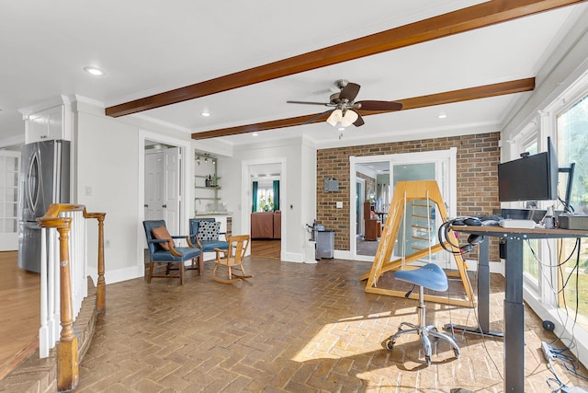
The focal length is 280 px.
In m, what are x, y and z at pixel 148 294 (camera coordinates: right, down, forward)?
(-1.84, 1.23, 3.57)

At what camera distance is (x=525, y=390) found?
5.90ft

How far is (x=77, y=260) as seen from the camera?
2.37 metres

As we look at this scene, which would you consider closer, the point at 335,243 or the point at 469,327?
the point at 469,327

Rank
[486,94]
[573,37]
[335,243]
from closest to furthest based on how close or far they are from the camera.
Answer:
[573,37]
[486,94]
[335,243]

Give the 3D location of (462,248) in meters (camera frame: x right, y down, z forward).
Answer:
(1.25, 0.39, 2.09)

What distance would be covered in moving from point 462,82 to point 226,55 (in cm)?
258

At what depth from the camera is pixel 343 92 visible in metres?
2.89

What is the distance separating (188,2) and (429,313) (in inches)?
140

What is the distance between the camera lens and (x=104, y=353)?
2160 mm

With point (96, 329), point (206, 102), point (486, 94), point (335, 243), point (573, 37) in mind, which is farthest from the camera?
point (335, 243)

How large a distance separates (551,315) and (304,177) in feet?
13.4

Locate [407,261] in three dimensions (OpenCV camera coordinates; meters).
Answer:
(1.47, 0.84, 3.66)

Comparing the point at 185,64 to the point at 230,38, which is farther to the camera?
the point at 185,64

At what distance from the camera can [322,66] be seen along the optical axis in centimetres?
252

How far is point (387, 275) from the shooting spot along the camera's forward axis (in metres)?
4.62

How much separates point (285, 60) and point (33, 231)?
4260mm

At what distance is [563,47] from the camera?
2.34m

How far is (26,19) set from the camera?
2135mm

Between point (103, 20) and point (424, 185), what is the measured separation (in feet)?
11.6

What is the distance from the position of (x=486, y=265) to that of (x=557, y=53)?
6.41 feet

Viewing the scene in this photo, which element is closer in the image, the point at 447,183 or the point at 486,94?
the point at 486,94

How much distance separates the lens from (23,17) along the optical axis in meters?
2.10
